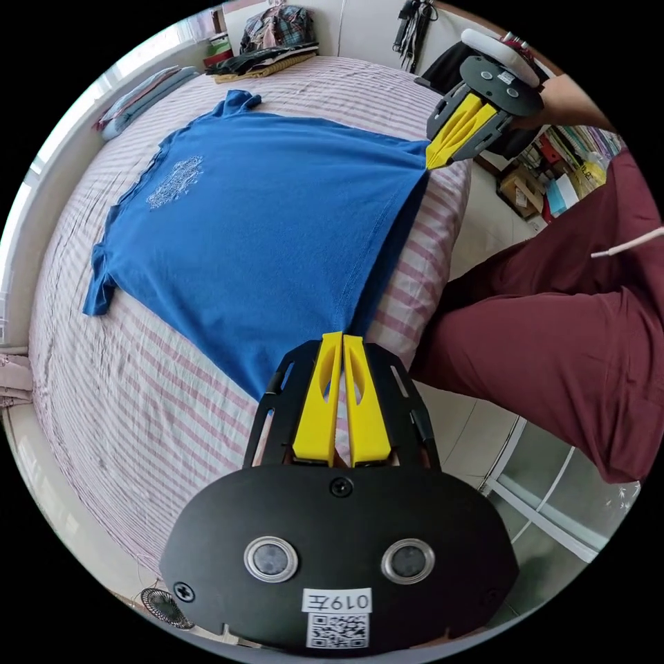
What's the range from the camera to the spot at pixel (486,476)? Answer in a sentence. That's 1.211 m.
What's the range from the camera to the spot at pixel (235,401)? Answer in a sentence. That's 0.302 m.
What's the range from the camera to the spot at pixel (404,269)? Answer in a sentence. That's 0.299 m.
